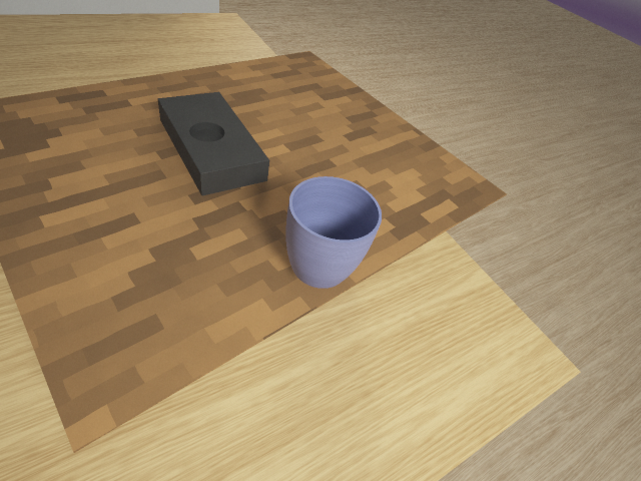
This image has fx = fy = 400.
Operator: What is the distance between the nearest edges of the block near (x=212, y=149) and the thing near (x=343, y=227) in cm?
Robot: 8.9 centimeters
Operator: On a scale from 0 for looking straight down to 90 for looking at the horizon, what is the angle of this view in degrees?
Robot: 43°
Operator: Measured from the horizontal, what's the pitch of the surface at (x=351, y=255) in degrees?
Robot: 88°
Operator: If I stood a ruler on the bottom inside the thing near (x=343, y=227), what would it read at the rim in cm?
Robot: 7.2 centimeters
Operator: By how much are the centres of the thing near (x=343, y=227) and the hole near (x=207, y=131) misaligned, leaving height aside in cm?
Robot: 19.2 centimeters
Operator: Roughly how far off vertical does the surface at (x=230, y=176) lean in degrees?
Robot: 0°
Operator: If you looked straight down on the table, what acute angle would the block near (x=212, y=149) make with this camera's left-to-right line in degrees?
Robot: 59°
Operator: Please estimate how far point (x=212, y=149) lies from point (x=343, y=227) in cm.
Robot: 16.0 centimeters
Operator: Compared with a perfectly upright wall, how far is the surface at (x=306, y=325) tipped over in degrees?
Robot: 90°
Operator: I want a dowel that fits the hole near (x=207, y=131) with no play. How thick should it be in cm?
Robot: 3.7 centimeters
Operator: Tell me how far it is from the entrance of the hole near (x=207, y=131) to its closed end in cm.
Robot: 0.9 centimeters
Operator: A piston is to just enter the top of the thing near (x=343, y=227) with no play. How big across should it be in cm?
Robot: 7.0 centimeters
